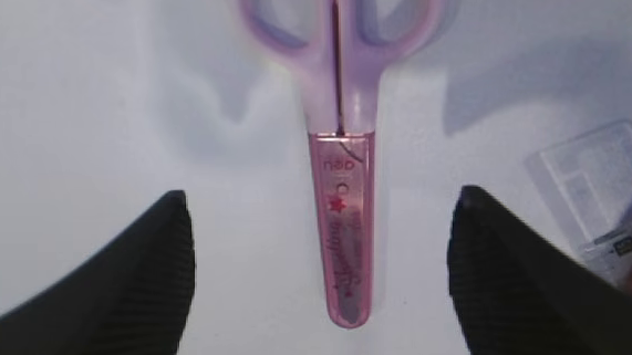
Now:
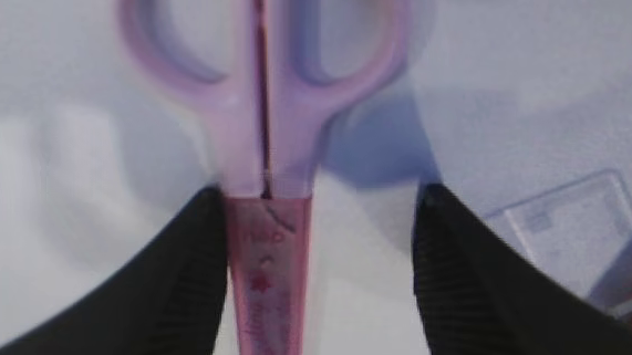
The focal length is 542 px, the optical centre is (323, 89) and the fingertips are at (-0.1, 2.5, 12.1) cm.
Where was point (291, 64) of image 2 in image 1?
[357, 31]
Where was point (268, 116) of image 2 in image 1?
[340, 70]
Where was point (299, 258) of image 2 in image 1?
[367, 182]
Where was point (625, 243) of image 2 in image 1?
out of view
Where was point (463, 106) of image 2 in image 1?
[493, 68]
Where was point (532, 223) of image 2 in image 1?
[562, 166]
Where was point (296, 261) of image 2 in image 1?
[364, 185]
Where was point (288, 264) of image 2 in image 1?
[358, 188]
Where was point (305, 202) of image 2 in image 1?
[370, 136]
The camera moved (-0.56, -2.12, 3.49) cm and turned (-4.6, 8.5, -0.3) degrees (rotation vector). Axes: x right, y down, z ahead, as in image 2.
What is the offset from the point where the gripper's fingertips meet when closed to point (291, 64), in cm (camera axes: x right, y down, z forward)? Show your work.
Match in image 1: (357, 31)
Lens distortion: small
With the camera's turn undone = (357, 31) rotated by (4.6, -8.5, 0.3) degrees = (277, -14)
Disparity in y = -14 - 64 = -78 px
Pixels from centre = -14 - 89 = -103 px
Depth = (focal length * move down - pixels from centre * move ahead) / disparity = (542 * (-2.12) - (-103) * 3.49) / (-78) = (-1149.04 - (-359.47)) / (-78) = -789.57 / (-78) = 10.1 cm
Right of the camera = (x - centre x) * depth / focal length = (291 - 323) * 10.1 / 542 = -0.6 cm
Down from the camera = (y - centre y) * depth / focal length = (64 - 89) * 10.1 / 542 = -0.5 cm
Offset = (right, down, depth) - fingertips = (-0.6, -0.5, 10.1) - (-0.1, 2.5, 12.1) = (-0.5, -3.0, -2.0) cm
Would the fingertips close on that exact spot? no
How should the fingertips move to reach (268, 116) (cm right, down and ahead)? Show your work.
Match in image 1: (340, 70)
Lens distortion: small
With the camera's turn undone = (340, 70) rotated by (4.6, -8.5, 0.3) degrees = (259, 26)
Disparity in y = 26 - 116 = -90 px
Pixels from centre = 26 - 89 = -63 px
Depth = (focal length * move down - pixels from centre * move ahead) / disparity = (542 * (-2.12) - (-63) * 3.49) / (-90) = (-1149.04 - (-219.87)) / (-90) = -929.17 / (-90) = 10.3 cm
Right of the camera = (x - centre x) * depth / focal length = (268 - 323) * 10.3 / 542 = -1.0 cm
Down from the camera = (y - centre y) * depth / focal length = (116 - 89) * 10.3 / 542 = 0.5 cm
Offset = (right, down, depth) - fingertips = (-1.0, 0.5, 10.3) - (-0.1, 2.5, 12.1) = (-0.9, -2.0, -1.8) cm
Would the fingertips close on that exact spot? no
